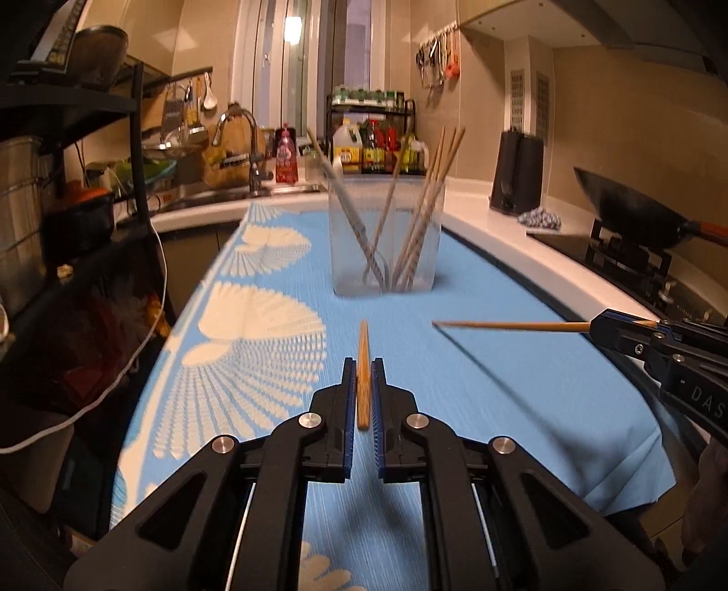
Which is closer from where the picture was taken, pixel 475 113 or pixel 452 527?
pixel 452 527

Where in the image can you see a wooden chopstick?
[363, 355]

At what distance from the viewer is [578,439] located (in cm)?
16.6

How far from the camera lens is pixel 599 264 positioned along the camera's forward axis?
38.1 cm

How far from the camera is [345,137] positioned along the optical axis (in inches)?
41.46

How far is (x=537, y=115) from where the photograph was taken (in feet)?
2.38

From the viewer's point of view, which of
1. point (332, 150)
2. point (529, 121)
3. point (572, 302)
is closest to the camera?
point (572, 302)

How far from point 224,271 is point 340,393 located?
382mm

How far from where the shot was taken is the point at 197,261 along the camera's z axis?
745mm

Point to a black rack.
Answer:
[138,144]

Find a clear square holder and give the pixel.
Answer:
(387, 237)

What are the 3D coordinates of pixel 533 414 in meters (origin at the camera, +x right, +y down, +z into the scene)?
(0.150, 0.106, 0.199)

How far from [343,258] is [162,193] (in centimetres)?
108.6

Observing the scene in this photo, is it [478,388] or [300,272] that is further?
[300,272]

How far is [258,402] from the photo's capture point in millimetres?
213

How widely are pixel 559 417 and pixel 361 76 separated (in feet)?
5.17

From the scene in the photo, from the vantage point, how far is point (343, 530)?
12.5 cm

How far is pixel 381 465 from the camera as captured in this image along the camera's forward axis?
66mm

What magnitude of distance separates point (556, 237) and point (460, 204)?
33.5 cm

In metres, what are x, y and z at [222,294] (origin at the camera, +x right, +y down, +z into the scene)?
(-0.194, -0.002, 0.349)
